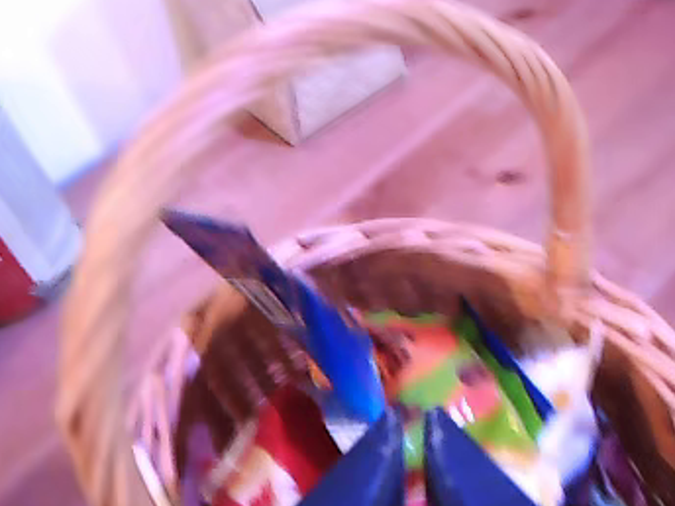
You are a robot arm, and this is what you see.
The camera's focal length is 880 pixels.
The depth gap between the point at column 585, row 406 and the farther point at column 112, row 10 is 12.4 inches.
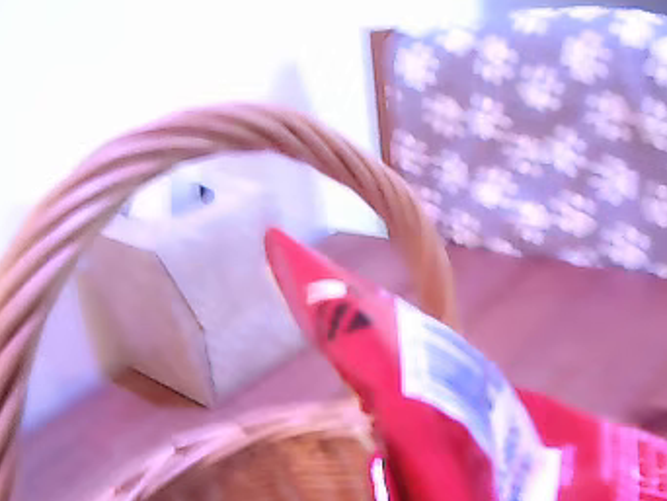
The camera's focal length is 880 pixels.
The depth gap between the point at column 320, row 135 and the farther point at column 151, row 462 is 3.1 inches.
